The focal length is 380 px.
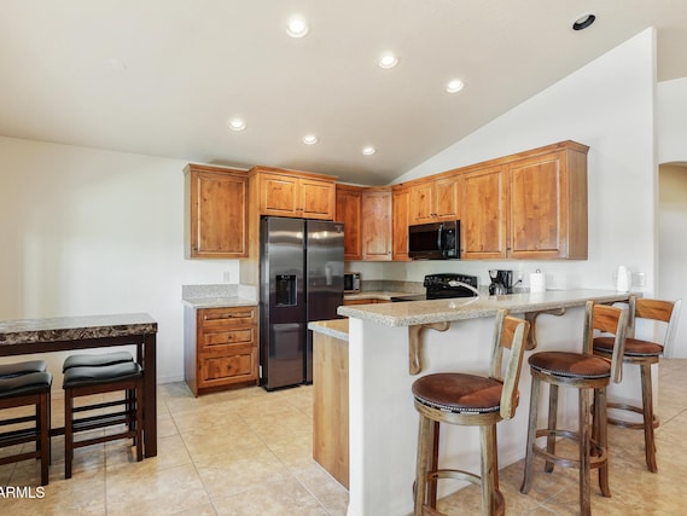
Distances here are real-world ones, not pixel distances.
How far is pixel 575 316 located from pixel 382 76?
8.06 feet

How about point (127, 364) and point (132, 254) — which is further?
point (132, 254)

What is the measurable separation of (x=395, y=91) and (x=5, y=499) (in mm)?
3953

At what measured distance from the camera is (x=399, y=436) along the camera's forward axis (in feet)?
6.51

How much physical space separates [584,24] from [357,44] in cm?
174

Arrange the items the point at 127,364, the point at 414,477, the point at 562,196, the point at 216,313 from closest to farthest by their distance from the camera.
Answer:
the point at 414,477 → the point at 127,364 → the point at 562,196 → the point at 216,313

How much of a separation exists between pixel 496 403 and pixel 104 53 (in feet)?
10.5

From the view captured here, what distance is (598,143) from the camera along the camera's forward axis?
10.9 ft

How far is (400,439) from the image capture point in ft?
6.52

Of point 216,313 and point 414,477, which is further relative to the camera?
point 216,313

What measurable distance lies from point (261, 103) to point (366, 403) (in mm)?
2742

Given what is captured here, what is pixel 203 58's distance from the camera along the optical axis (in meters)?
2.79

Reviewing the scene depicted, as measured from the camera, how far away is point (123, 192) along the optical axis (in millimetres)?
4054

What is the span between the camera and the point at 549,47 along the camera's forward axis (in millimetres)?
3123

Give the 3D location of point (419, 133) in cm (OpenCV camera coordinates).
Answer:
(86, -140, 430)

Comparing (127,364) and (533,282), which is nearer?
(127,364)

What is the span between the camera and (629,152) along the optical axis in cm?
314

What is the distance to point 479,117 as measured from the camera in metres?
4.11

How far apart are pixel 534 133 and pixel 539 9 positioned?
1344 mm

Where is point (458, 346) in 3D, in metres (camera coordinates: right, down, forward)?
(0.66, 0.50, 2.18)

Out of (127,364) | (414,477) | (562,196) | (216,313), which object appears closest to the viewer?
(414,477)

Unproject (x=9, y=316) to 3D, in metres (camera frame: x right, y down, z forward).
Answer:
(-3.12, 0.54, 3.57)

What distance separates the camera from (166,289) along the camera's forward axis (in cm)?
427
